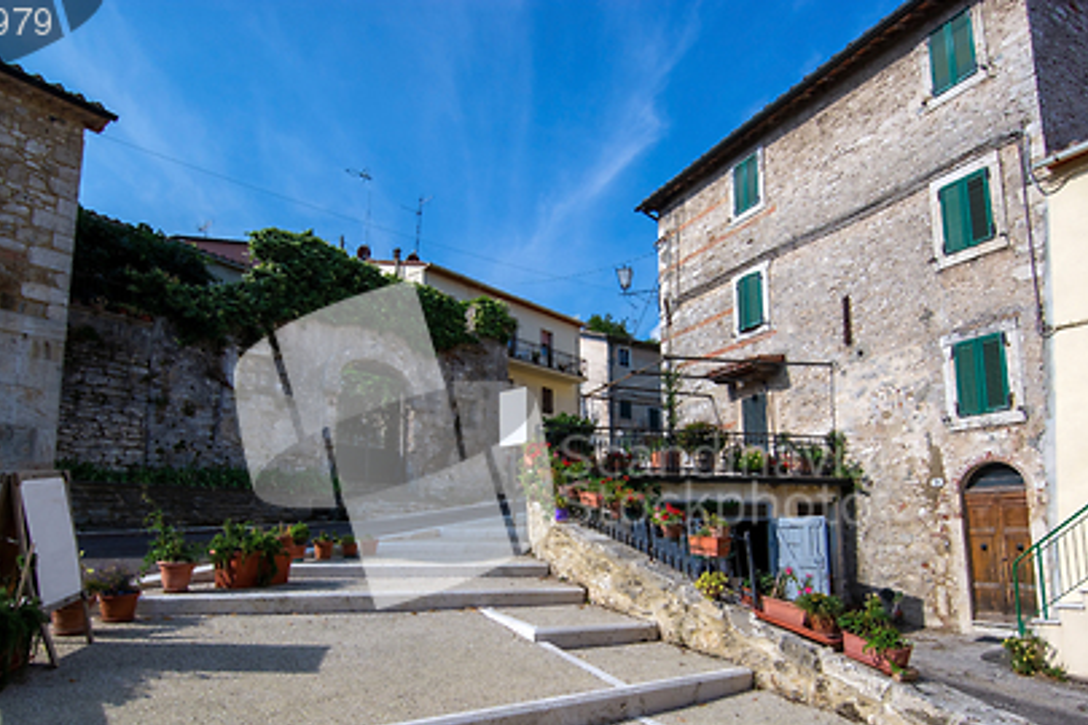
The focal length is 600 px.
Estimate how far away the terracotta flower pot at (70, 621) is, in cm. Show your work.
Edges: (50, 618), (85, 618)
Real size ≈ 23.5 cm
Size in pixels = 85 − 50 = 35 px
Depth = focal length × real size ÷ size in pixels = 600 × 23.5 ÷ 35 = 402.9 cm
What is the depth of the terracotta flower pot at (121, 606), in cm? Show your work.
Edges: (98, 605), (137, 605)
Real size ≈ 28.6 cm
Size in pixels = 137 − 98 = 39 px
Depth = focal length × real size ÷ size in pixels = 600 × 28.6 ÷ 39 = 440.0 cm
